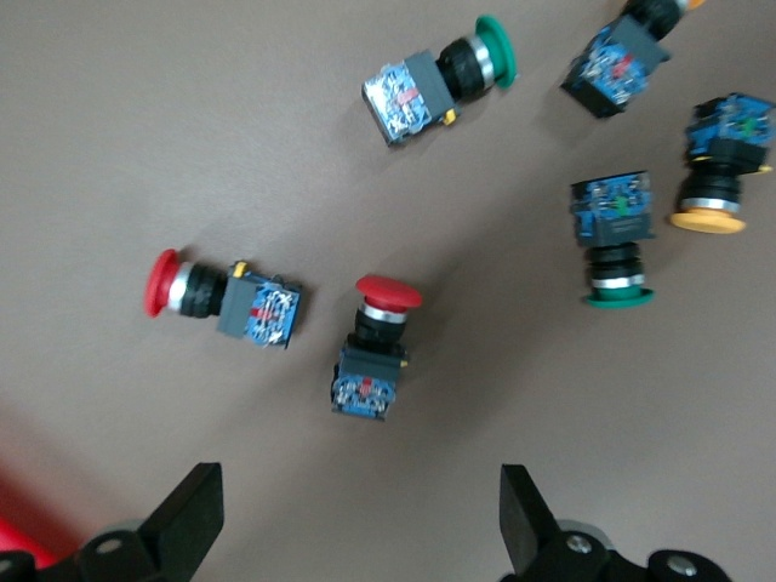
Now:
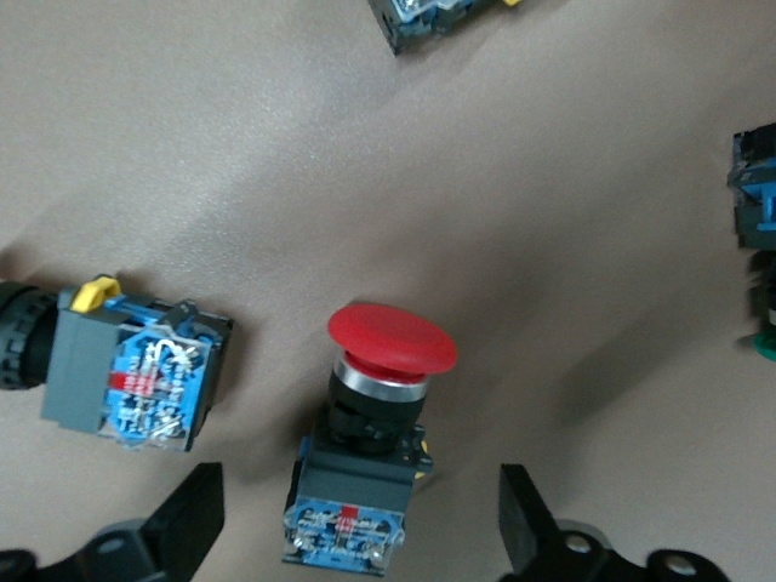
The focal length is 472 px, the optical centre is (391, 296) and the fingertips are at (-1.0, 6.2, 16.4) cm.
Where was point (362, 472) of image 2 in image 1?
[374, 360]
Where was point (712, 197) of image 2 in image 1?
[560, 218]
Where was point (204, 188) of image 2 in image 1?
[287, 215]
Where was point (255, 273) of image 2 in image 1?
[314, 260]
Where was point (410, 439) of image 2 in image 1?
[398, 349]
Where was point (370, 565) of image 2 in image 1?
[377, 414]
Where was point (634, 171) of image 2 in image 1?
[516, 205]
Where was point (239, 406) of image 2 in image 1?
[304, 334]
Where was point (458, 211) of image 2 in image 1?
[422, 226]
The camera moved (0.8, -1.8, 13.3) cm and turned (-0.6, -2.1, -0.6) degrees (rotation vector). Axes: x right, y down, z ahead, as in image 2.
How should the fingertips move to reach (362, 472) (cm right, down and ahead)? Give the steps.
Same point in image 1: (374, 360)
Lens distortion: small
With the camera's turn undone = (374, 360) rotated by (0.6, 2.1, 0.6) degrees = (391, 355)
Disparity in y = 355 - 472 = -117 px
Pixels from centre = 355 - 296 = 59 px
Depth = (focal length * move down - pixels from centre * move ahead) / disparity = (472 * (-1.8) - 59 * 13.3) / (-117) = (-849.6 - 784.7) / (-117) = -1634.3 / (-117) = 14.0 cm
Right of the camera = (x - centre x) * depth / focal length = (362 - 391) * 14.0 / 472 = -0.9 cm
Down from the camera = (y - centre y) * depth / focal length = (472 - 296) * 14.0 / 472 = 5.2 cm
Offset = (right, down, depth) - fingertips = (-0.9, 5.2, 14.0) - (-1.0, 6.2, 16.4) = (0.1, -1.0, -2.4) cm
Would the fingertips close on that exact spot? maybe
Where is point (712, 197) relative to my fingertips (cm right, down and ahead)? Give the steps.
Same point in image 1: (560, 218)
Lens distortion: small
With the camera's turn undone = (560, 218) rotated by (0.6, 2.1, 0.6) degrees = (581, 214)
Disparity in x = 581 - 712 = -131 px
Pixels from centre = 581 - 391 = 190 px
Depth = (focal length * move right - pixels from centre * move ahead) / disparity = (472 * 0.8 - 190 * 13.3) / (-131) = (377.6 - 2527) / (-131) = -2149.4 / (-131) = 16.4 cm
Right of the camera: about 11.3 cm
Down from the camera: about -3.5 cm
Offset = (right, down, depth) - fingertips = (11.3, -3.5, 16.4) - (-1.0, 6.2, 16.4) = (12.3, -9.7, 0.0) cm
Would the fingertips close on that exact spot? no
